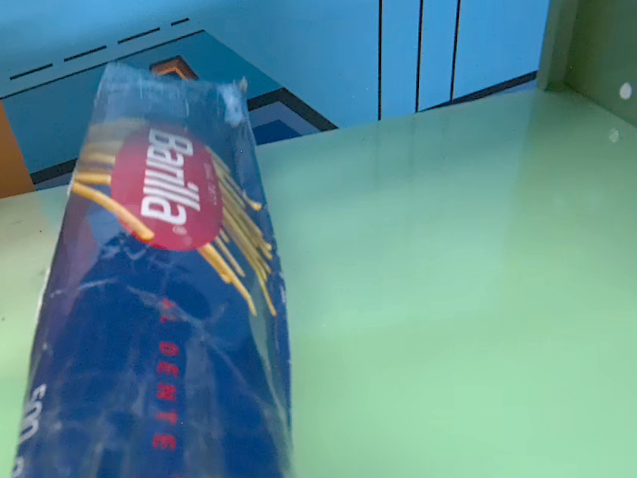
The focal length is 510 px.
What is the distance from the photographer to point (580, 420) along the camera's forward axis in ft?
0.494

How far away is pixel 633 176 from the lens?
0.756 ft

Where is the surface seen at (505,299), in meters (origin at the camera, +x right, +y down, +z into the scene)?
(0.053, 0.018, 0.183)

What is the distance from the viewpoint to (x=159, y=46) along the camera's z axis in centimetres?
39.2

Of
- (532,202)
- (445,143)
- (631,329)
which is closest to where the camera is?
(631,329)

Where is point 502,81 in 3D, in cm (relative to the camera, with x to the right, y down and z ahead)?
(16.1, -14.0, 57.5)

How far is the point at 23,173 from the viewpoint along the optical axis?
1.244ft

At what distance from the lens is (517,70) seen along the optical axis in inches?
22.66

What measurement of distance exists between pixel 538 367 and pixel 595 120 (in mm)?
138

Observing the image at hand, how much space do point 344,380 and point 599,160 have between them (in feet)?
0.463

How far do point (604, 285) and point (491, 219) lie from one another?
41 millimetres

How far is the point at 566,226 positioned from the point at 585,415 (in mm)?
74

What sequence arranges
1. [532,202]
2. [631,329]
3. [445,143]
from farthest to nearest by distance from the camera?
[445,143] > [532,202] > [631,329]

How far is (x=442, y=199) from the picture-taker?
0.742 ft

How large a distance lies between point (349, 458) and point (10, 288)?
15.2 cm

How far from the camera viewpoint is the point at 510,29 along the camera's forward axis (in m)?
0.548

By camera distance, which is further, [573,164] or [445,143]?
[445,143]

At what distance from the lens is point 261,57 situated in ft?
1.447

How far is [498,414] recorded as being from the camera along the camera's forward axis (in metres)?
0.151

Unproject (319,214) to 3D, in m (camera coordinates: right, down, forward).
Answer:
(-0.002, -0.010, 0.224)
